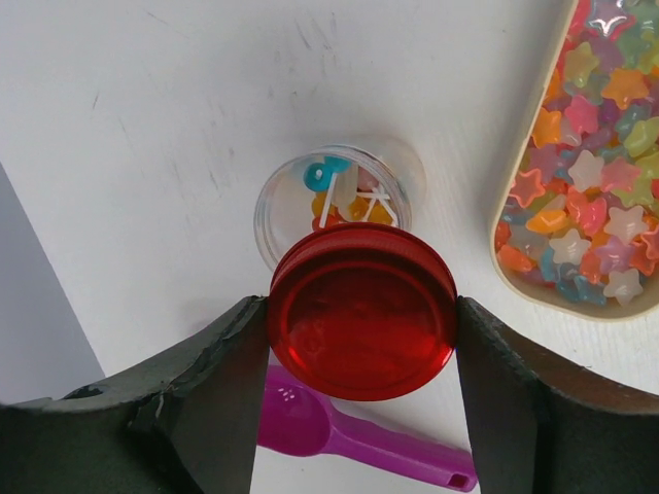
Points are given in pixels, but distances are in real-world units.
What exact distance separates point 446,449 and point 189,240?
24.4 centimetres

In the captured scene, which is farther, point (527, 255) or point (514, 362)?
point (527, 255)

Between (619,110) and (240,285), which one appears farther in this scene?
(240,285)

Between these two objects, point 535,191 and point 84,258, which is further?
point 84,258

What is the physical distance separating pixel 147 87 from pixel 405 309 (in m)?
0.272

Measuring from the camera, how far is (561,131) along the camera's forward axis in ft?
0.735

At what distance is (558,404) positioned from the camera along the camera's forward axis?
2.47 inches

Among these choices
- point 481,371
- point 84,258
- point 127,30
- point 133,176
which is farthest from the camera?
point 84,258

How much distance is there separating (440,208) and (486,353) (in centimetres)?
18.9

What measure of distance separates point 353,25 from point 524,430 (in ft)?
0.835

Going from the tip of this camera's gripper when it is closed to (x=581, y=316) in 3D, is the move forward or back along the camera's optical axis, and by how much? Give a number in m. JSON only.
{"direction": "forward", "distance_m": 0.083}

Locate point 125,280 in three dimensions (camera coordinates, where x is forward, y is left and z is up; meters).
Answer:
(0.374, 0.163, -0.027)

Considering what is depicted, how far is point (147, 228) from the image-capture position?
35.3 centimetres

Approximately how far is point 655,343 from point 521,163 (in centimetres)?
15.3

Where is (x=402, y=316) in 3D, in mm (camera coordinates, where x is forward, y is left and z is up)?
(131, -22, -21)

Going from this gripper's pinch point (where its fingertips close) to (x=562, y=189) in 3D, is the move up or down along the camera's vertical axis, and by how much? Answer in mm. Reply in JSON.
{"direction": "up", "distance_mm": 51}

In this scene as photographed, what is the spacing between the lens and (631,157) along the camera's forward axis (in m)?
0.217

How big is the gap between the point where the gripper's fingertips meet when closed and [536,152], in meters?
0.145

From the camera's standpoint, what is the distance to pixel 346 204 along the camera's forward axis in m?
0.228

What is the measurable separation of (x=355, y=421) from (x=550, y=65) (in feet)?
0.837

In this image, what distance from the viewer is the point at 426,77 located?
0.263 metres

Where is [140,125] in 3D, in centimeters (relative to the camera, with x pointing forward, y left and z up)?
(33.0, 13.3, 8.6)

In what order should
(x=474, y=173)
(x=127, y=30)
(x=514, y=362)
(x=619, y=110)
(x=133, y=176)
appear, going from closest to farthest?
(x=514, y=362) < (x=619, y=110) < (x=474, y=173) < (x=127, y=30) < (x=133, y=176)

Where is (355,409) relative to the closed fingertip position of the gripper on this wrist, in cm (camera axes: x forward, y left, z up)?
(19.2, -0.9, -10.5)

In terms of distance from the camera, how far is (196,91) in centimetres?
31.0

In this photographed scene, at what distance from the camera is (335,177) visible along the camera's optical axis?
0.733ft

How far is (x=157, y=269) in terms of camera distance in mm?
362
